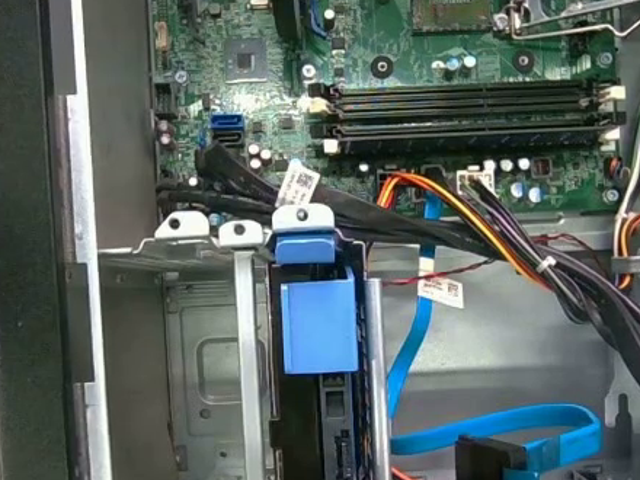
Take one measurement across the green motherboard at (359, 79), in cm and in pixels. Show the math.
Actual span ≈ 24.3 cm
Endpoints: (153, 79), (614, 79)
Apparent span = 614 - 153 = 461 px
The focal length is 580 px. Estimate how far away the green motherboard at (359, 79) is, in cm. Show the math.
Depth = focal length * actual span / apparent span = 580 * 24.3 / 461 = 30.6 cm
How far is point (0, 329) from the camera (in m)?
0.15
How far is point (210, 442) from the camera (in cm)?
31.5
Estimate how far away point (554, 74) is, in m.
0.31
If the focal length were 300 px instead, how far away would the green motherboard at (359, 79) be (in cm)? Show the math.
Depth = focal length * actual span / apparent span = 300 * 24.3 / 461 = 15.8 cm
